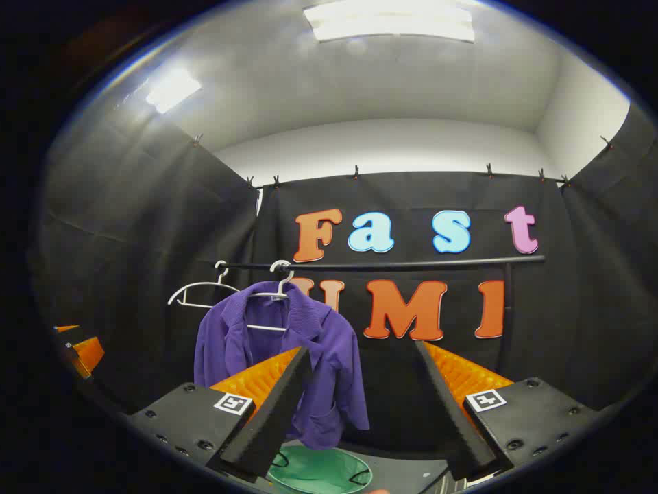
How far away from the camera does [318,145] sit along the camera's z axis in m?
2.201

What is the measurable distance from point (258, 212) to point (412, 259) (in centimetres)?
111.6

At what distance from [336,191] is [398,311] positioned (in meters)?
0.893

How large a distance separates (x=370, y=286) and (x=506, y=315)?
2.624ft

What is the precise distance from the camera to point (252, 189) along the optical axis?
1.543 meters

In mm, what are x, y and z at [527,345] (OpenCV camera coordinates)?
(933, 544, 620)

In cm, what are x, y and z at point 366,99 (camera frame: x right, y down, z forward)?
(34.1, -186.5, 190.3)

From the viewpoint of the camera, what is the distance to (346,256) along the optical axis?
115.1 cm

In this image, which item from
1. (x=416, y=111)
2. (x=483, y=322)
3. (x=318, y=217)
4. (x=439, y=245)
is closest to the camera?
(x=483, y=322)

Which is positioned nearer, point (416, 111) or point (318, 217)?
point (318, 217)

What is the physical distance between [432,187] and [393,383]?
122.5cm

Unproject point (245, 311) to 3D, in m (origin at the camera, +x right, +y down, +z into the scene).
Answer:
(-0.220, 0.183, 0.514)

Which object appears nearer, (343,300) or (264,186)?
(343,300)

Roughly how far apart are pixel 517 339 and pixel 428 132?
2203 mm

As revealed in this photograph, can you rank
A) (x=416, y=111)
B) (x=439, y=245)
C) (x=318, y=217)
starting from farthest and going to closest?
(x=416, y=111), (x=318, y=217), (x=439, y=245)

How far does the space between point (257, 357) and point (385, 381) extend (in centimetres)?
71.3

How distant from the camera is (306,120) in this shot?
2.308 m

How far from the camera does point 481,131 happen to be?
5.317 feet

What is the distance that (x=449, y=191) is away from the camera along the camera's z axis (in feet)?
3.478

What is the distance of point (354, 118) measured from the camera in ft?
7.305

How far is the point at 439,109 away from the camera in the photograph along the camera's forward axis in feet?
5.830

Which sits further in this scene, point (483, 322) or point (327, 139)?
point (327, 139)

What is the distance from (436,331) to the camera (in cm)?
83.7
